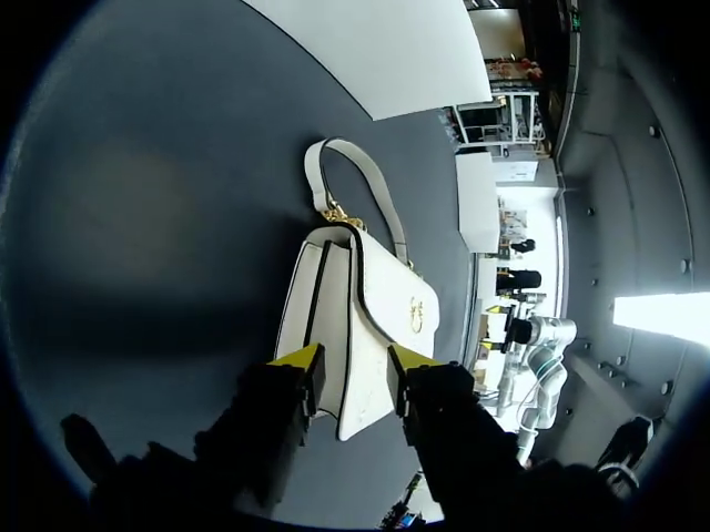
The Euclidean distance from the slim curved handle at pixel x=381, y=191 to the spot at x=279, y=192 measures 135mm.
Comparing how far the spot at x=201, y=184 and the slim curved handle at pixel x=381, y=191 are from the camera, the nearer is the spot at x=201, y=184.
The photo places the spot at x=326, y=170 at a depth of 192mm.
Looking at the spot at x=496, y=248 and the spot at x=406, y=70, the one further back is the spot at x=496, y=248.
